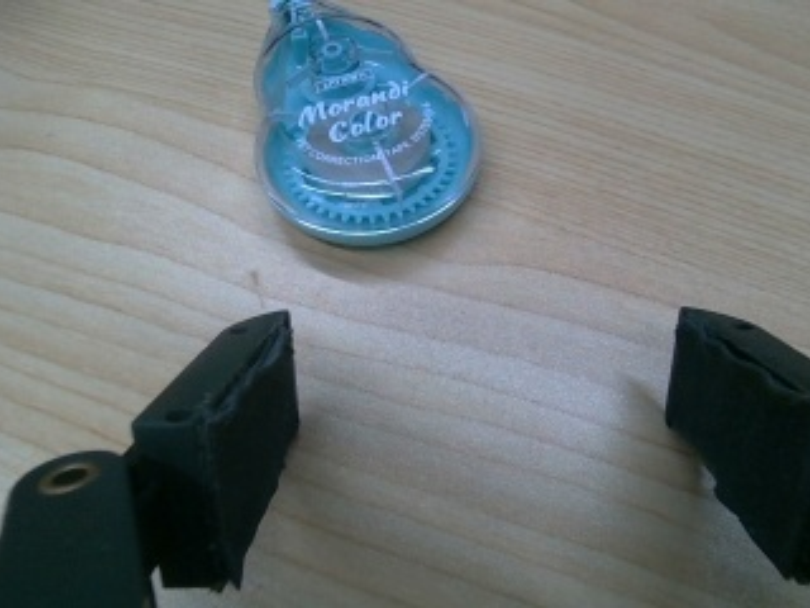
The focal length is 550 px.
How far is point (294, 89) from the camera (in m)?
0.134
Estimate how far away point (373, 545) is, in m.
0.095
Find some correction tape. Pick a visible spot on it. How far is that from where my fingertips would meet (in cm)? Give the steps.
Where the fingertips would meet: at (478, 335), depth ≈ 11.2 cm
Correction tape: at (365, 133), depth ≈ 12.2 cm
Ahead = object depth - fingertip depth = 12.2 - 11.2 = 1.0 cm
Right of the fingertips ≈ -2.4 cm
Down from the fingertips ≈ -4.4 cm
Total distance = √(ahead² + right² + down²) = √(1.0² + (-2.4)² + (-4.4)²) = 5.1 cm
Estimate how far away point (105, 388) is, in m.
0.109
